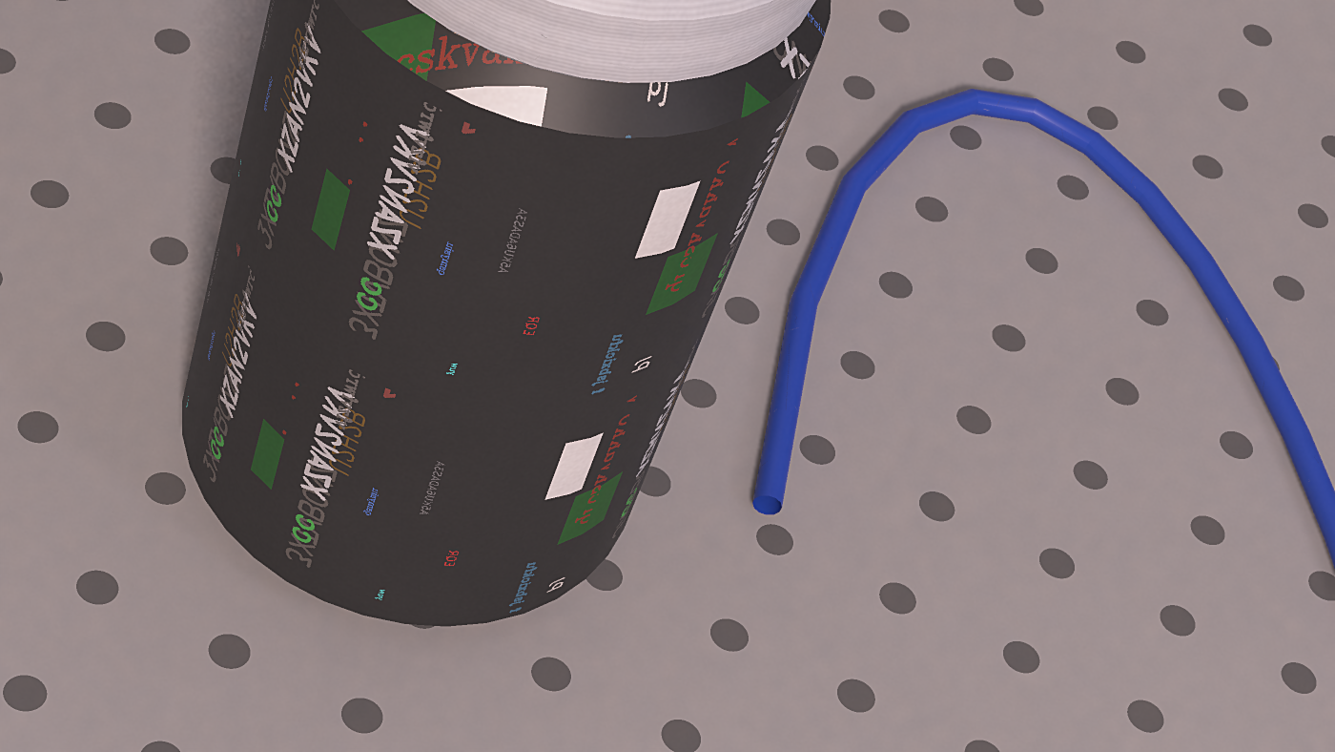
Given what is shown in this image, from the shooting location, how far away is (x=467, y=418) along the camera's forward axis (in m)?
0.430

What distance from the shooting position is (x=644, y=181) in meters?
0.398

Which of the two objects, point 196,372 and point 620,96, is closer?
point 620,96

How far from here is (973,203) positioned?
57.0cm

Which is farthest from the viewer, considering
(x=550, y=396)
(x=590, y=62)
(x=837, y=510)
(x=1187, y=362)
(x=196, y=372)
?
(x=1187, y=362)

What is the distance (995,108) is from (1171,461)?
84mm

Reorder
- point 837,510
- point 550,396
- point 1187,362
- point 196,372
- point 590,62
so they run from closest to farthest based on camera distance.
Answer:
point 590,62 → point 550,396 → point 196,372 → point 837,510 → point 1187,362

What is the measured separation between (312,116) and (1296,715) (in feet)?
0.674

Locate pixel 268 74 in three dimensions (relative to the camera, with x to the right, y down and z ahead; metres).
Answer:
(-0.055, -0.041, 0.418)

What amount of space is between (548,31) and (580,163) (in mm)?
21

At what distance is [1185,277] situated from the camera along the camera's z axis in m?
0.572

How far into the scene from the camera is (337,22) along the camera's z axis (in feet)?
1.290

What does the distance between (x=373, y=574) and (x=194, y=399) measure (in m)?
0.041

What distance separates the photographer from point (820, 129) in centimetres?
57.2

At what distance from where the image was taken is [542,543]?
460mm

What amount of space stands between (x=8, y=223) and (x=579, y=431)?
0.122 m

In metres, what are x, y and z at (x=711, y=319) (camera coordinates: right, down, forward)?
(0.008, -0.010, 0.534)

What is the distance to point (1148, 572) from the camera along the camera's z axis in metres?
0.522

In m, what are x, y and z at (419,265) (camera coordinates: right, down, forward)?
(-0.033, -0.015, 0.409)

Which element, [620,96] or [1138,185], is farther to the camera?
[1138,185]

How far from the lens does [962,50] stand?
1.961 ft

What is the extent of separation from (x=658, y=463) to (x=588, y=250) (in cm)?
10.8

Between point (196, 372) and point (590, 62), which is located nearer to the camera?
point (590, 62)
